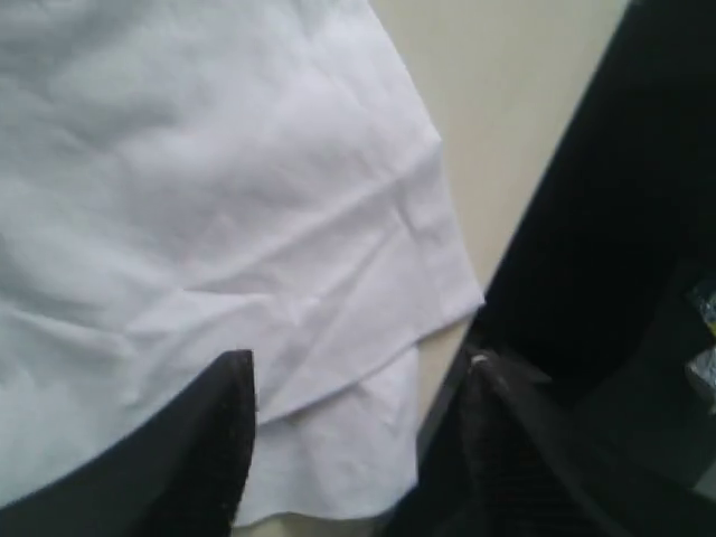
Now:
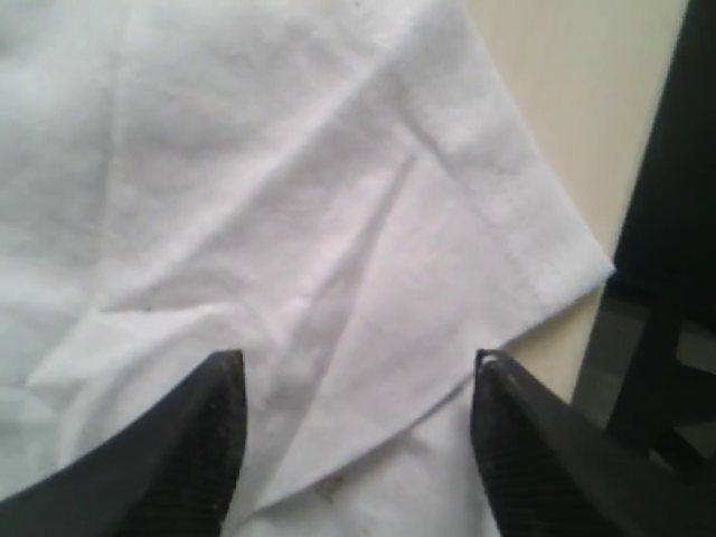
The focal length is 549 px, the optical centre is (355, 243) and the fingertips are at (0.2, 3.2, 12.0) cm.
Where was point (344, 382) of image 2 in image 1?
[327, 350]
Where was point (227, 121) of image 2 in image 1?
[301, 191]
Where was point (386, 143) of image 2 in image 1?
[385, 218]
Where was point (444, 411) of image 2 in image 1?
[381, 373]
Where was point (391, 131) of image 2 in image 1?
[389, 211]
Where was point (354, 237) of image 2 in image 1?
[354, 266]
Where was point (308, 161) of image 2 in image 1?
[340, 220]
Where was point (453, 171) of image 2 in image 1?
[416, 238]
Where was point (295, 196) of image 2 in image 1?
[326, 238]
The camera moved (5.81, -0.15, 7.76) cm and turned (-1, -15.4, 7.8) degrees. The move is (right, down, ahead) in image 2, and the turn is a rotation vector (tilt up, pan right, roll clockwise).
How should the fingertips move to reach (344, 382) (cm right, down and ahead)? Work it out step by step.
Same point in image 1: (327, 350)
Lens distortion: small
Without the rotation = (327, 350) rotated by (1, 15.4, -7.8) degrees = (491, 335)
Disparity in x = 491 - 344 = 147 px
Pixels from centre = 491 - 355 = 136 px
Depth = (focal length * move right - pixels from centre * move ahead) / disparity = (549 * 5.81 - 136 * 7.76) / 147 = (3189.69 - 1055.36) / 147 = 2134.33 / 147 = 14.5 cm
Right of the camera = (x - centre x) * depth / focal length = (344 - 355) * 14.5 / 549 = -0.3 cm
Down from the camera = (y - centre y) * depth / focal length = (382 - 243) * 14.5 / 549 = 3.7 cm
From the fingertips = (right, down, depth) - fingertips = (-0.3, 3.7, 14.5) - (0.2, 3.2, 12.0) = (-0.5, 0.5, 2.5) cm
If I closed now, would that point be between the fingertips? no
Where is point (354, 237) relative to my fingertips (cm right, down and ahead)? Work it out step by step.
Same point in image 1: (354, 266)
Lens distortion: small
Without the rotation = (354, 266) rotated by (1, 15.4, -7.8) degrees = (507, 247)
Disparity in x = 507 - 354 = 153 px
Pixels from centre = 507 - 355 = 152 px
Depth = (focal length * move right - pixels from centre * move ahead) / disparity = (549 * 5.81 - 152 * 7.76) / 153 = (3189.69 - 1179.52) / 153 = 2010.17 / 153 = 13.1 cm
Right of the camera = (x - centre x) * depth / focal length = (354 - 355) * 13.1 / 549 = 0.0 cm
Down from the camera = (y - centre y) * depth / focal length = (237 - 243) * 13.1 / 549 = -0.1 cm
From the fingertips = (right, down, depth) - fingertips = (0.0, -0.1, 13.1) - (0.2, 3.2, 12.0) = (-0.2, -3.3, 1.1) cm
If I closed now, would that point be between the fingertips? no
